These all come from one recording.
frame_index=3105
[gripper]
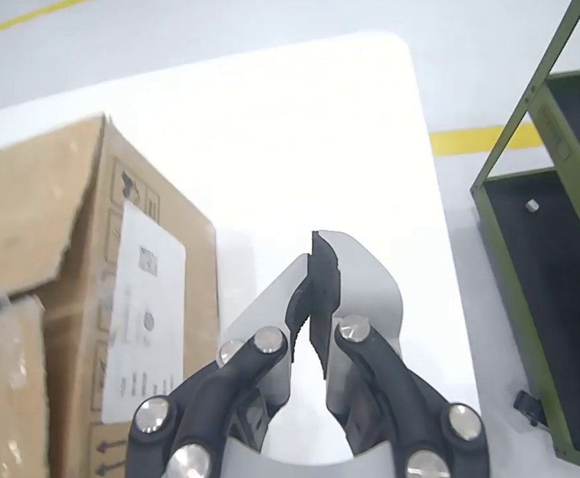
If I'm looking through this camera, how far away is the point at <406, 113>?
0.353 m
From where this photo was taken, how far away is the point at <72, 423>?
0.141 m
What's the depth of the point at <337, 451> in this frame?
0.242 m
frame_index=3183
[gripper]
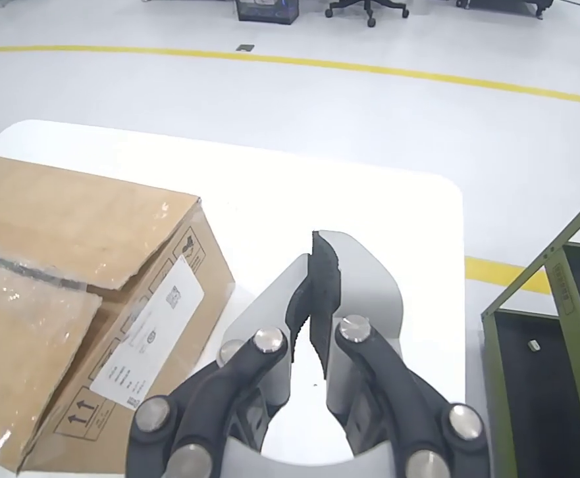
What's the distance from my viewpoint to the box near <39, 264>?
0.276 m
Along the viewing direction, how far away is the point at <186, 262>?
0.315 m
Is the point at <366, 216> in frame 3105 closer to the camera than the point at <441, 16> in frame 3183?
yes
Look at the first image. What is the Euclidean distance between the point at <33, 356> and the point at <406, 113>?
0.379 m
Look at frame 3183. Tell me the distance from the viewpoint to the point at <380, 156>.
1.514 m
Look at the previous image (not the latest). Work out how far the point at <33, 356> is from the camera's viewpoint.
0.144 m
